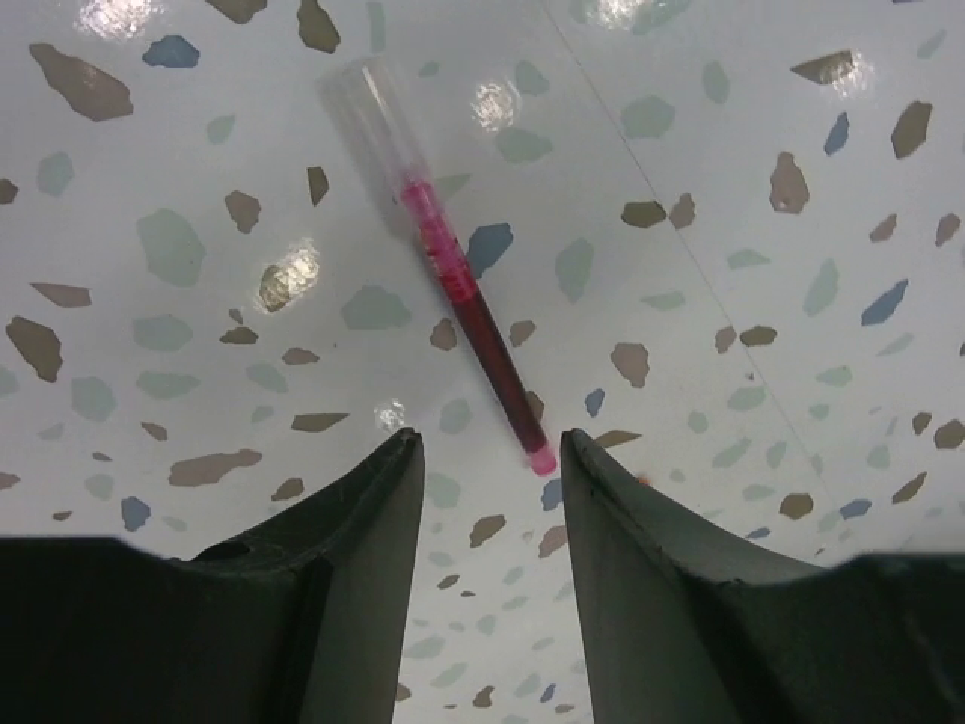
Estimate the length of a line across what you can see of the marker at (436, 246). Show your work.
True size ≈ 14.2 cm
Opposite edges: (357, 63), (534, 471)
Size in the image = √((534 - 357)² + (471 - 63)²) = 445 px
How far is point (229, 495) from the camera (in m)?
0.20
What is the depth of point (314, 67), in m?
0.14
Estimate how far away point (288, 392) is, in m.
0.19
